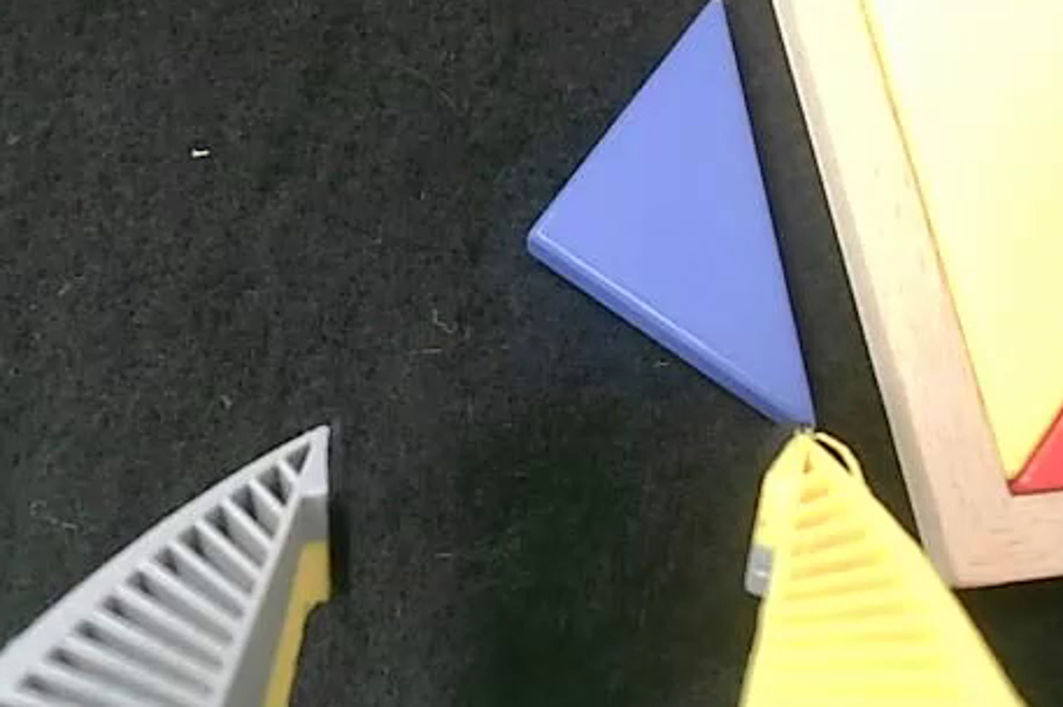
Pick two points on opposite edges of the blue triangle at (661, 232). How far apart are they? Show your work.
Actual size ≈ 3.2 cm
Edge pixels: (541, 260), (766, 209)
Apparent size = √((766 − 541)² + (260 − 209)²) = 231 px
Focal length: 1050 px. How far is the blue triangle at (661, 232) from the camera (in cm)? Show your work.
Distance = focal length × actual size / apparent size = 1050 × 3.2 / 231 = 14.5 cm
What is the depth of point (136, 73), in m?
0.18
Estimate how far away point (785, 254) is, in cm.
15.2
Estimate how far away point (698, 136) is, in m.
0.15
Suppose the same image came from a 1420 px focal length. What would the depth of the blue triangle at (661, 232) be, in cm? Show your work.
Distance = focal length × actual size / apparent size = 1420 × 3.2 / 231 = 19.7 cm
